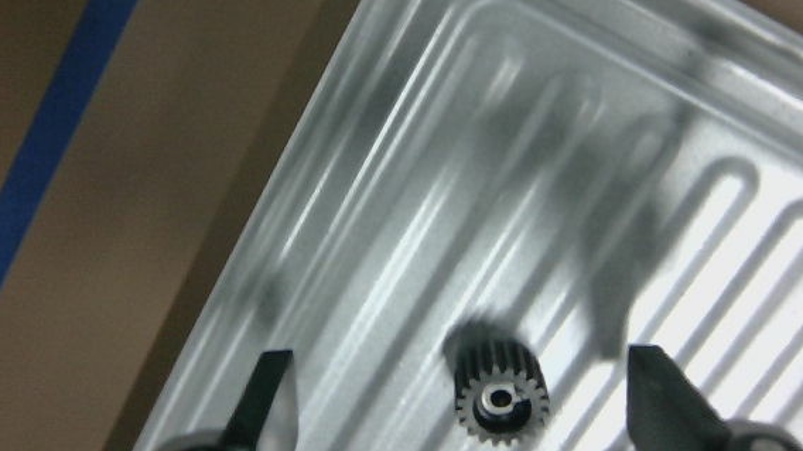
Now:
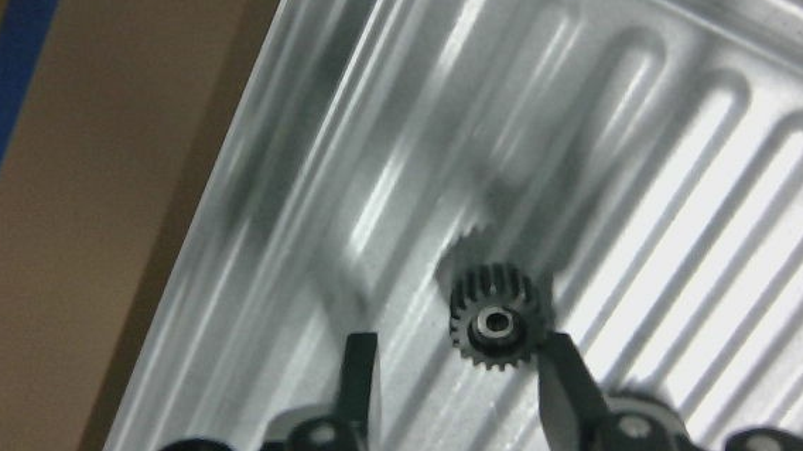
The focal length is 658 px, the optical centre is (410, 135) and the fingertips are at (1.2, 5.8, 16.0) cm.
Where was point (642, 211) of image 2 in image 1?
[653, 285]
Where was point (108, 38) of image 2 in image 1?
[153, 96]
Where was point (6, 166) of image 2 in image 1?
[43, 208]
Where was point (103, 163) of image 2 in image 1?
[139, 210]
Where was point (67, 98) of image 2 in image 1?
[109, 148]
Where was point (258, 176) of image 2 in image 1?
[287, 231]
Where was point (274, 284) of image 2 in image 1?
[293, 337]
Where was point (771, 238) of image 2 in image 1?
[775, 317]
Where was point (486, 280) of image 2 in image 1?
[488, 358]
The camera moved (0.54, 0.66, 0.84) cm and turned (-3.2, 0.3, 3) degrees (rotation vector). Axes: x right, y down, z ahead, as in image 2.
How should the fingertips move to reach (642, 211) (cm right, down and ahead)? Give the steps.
Same point in image 1: (653, 285)
Lens distortion: small
Without the rotation = (653, 285) rotated by (3.2, -0.3, -3) degrees = (653, 234)
Parallax in y = 234 − 211 = 23 px
Pixels from centre = 234 − 135 = 99 px
Depth = (focal length × move down − pixels from centre × move ahead) / parallax = (658 × 0.66 − 99 × 0.84) / 23 = (434.28 − 83.16) / 23 = 351.12 / 23 = 15.3 cm
Right of the camera = (x − centre x) × depth / focal length = (642 − 410) × 15.3 / 658 = 5.4 cm
Down from the camera = (y − centre y) × depth / focal length = (211 − 135) × 15.3 / 658 = 1.8 cm
From the fingertips = (right, down, depth) − fingertips = (5.4, 1.8, 15.3) − (1.2, 5.8, 16.0) = (4.2, -4.0, -0.7) cm
Would closing now pinch that exact spot? no
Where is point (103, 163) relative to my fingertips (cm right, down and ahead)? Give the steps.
Same point in image 1: (139, 210)
Lens distortion: small
Without the rotation = (139, 210) rotated by (3.2, -0.3, -3) degrees = (140, 187)
Parallax in x = 140 − 103 = 37 px
Pixels from centre = 140 − 410 = -270 px
Depth = (focal length × move right − pixels from centre × move ahead) / parallax = (658 × 0.54 − (-270) × 0.84) / 37 = (355.32 − (-226.8)) / 37 = 582.12 / 37 = 15.7 cm
Right of the camera = (x − centre x) × depth / focal length = (103 − 410) × 15.7 / 658 = -7.3 cm
Down from the camera = (y − centre y) × depth / focal length = (163 − 135) × 15.7 / 658 = 0.7 cm
From the fingertips = (right, down, depth) − fingertips = (-7.3, 0.7, 15.7) − (1.2, 5.8, 16.0) = (-8.5, -5.1, -0.3) cm
Would closing now pinch that exact spot? no
